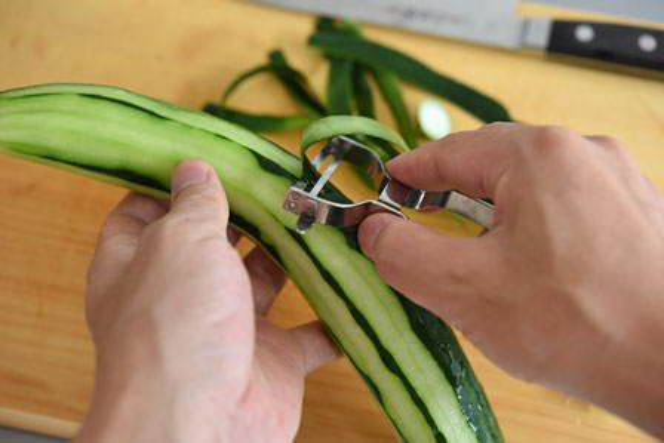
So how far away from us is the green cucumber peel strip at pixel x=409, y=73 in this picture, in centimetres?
64.2

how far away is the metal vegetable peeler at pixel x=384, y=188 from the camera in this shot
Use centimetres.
51.3

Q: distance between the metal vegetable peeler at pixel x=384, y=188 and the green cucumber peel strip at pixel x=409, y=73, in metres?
0.152

